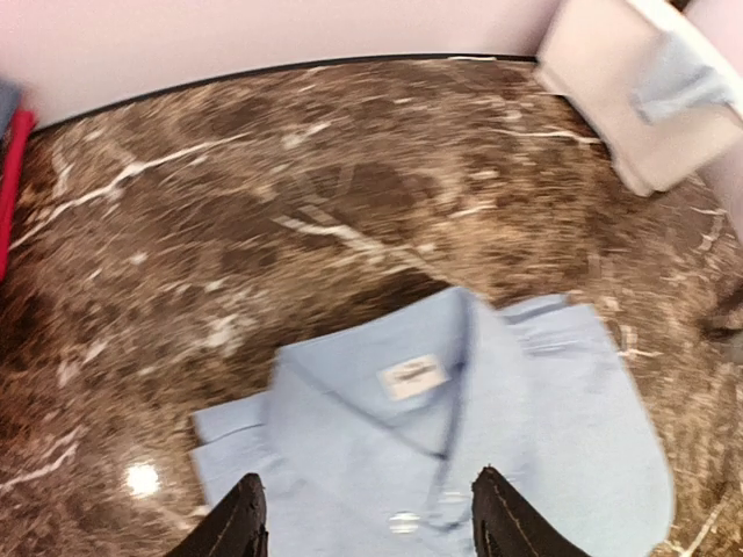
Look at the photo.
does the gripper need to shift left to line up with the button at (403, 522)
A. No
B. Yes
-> A
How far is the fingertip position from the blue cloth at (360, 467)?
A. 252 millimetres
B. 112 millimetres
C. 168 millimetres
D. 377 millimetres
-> B
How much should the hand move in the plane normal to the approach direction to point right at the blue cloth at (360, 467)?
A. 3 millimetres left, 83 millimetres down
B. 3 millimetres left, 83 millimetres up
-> A
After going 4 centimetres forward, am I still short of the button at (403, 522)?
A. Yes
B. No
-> A
